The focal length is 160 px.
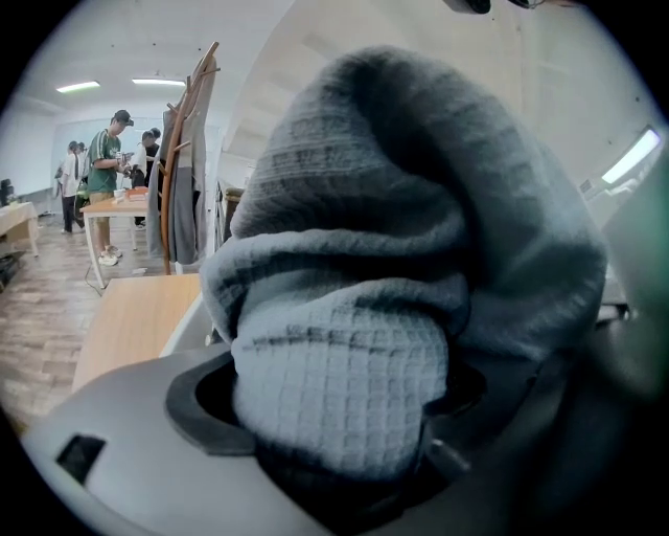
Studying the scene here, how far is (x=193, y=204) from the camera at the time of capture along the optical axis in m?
0.608

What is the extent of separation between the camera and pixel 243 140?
3.939 metres

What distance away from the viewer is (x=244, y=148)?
163.17 inches

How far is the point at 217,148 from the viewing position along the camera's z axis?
322.7 cm

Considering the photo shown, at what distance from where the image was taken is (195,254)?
2.335 feet

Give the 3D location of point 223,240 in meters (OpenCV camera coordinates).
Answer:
(-0.459, -0.105, 0.568)

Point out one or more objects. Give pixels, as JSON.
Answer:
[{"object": "coat rack", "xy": [167, 188]}, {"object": "cloth", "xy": [344, 356]}]

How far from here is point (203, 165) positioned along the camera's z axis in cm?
56.8

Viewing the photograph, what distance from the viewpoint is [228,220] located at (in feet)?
1.731

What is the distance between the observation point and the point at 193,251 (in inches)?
27.03
